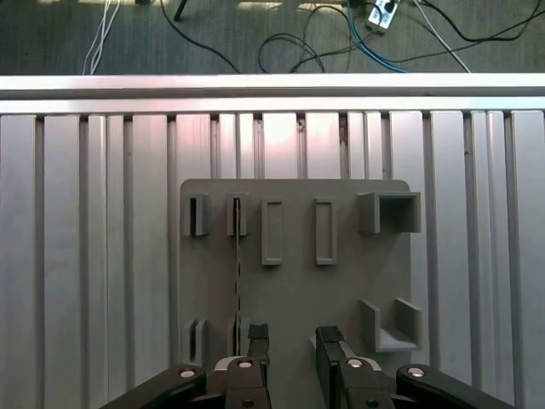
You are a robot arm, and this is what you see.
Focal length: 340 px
farther from camera: point (x=27, y=233) or point (x=205, y=41)?

point (x=205, y=41)

Taking 0.51m as the threshold, is the grey tray at (x=294, y=290) beyond it from the camera?

no

How far from the camera would you say point (x=489, y=290) is? No need to be exact.

approximately 0.31m

Find the depth of point (x=369, y=239). No need to be exact.

approximately 0.30m

Give me the range from the camera to point (x=129, y=302). No need to be exact.

approximately 0.30m

So how far is point (x=129, y=302) from the grey tray at (x=294, y=290)? No need to be exact.

approximately 0.15m

Point (x=283, y=106) — depth? No need to be exact.

approximately 0.31m

What is the distance between the camera and point (x=51, y=226)? No need to be exact.

approximately 0.30m

